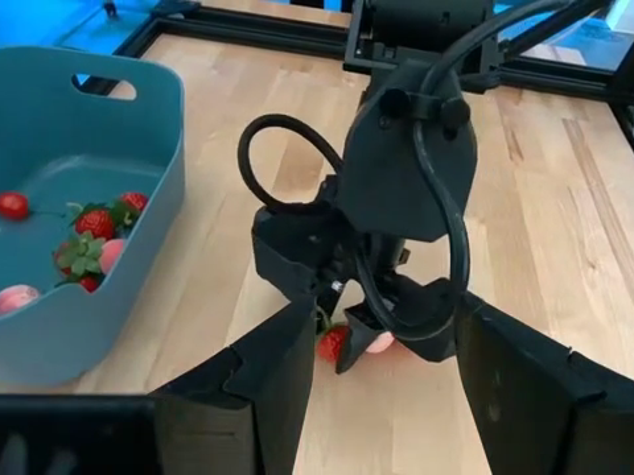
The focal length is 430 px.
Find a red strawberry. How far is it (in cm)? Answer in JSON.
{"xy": [332, 342], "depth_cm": 32.9}
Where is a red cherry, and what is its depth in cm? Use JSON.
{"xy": [11, 206], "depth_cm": 38.5}
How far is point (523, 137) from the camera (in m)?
0.585
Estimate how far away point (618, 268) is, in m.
0.448
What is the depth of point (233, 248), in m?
0.409
